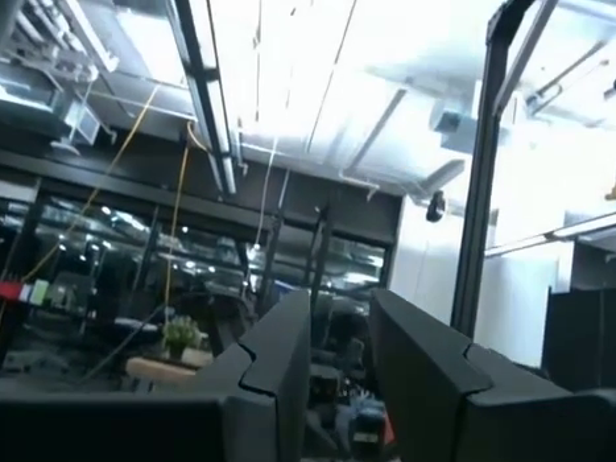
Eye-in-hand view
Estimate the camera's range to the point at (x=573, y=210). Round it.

3.2 metres from the camera.

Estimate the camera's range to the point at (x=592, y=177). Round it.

2.9 metres from the camera.

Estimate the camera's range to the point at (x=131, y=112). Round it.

4.3 metres from the camera.

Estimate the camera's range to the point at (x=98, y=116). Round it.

4.6 metres from the camera.

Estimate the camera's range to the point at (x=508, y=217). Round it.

3.5 metres from the camera.

